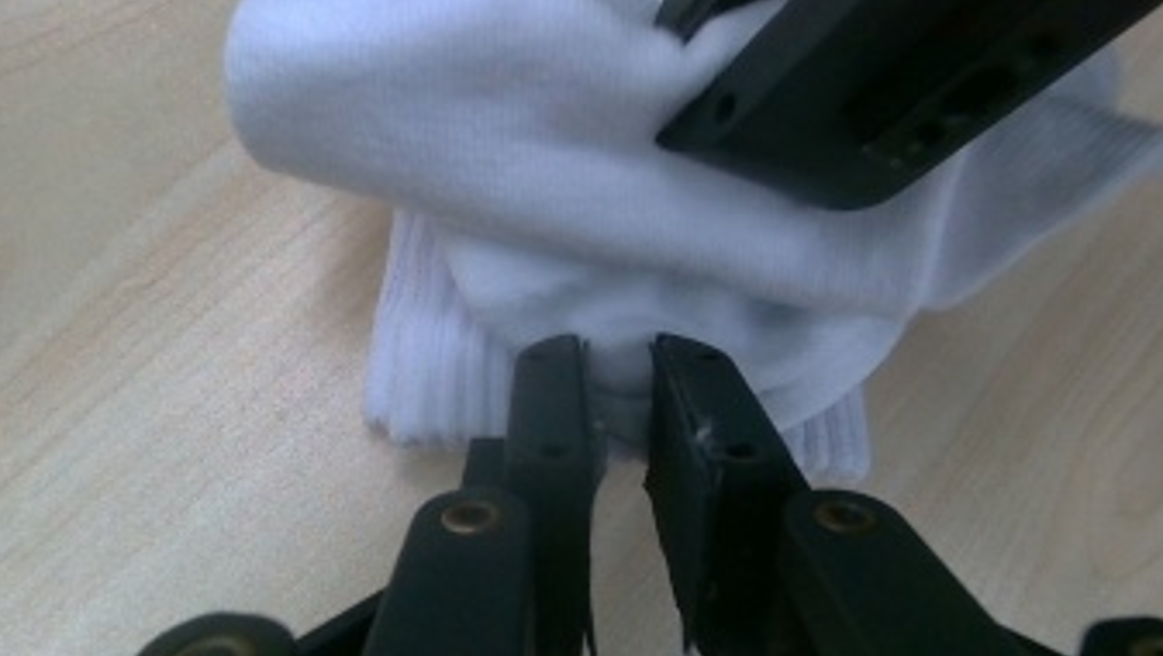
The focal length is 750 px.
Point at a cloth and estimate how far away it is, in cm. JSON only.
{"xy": [460, 81], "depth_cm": 7.2}
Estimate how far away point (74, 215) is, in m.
0.117
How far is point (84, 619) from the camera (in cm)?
10.4
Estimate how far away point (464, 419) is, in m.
0.102
